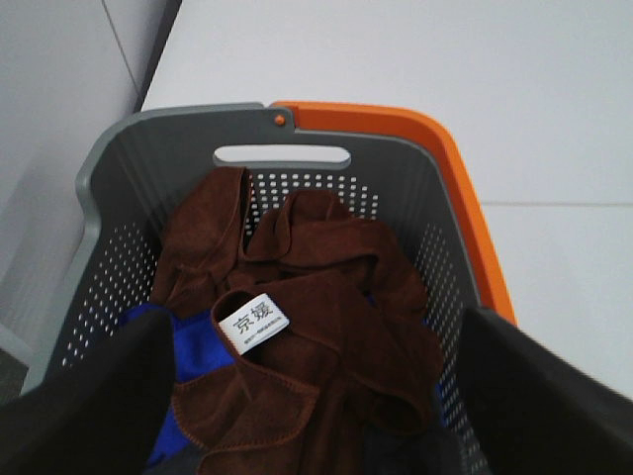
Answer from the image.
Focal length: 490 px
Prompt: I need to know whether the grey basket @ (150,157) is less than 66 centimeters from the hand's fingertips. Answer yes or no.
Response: yes

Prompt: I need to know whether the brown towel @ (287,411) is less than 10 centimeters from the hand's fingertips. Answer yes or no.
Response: no

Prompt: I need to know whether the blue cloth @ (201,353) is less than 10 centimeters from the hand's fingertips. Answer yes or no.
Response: no

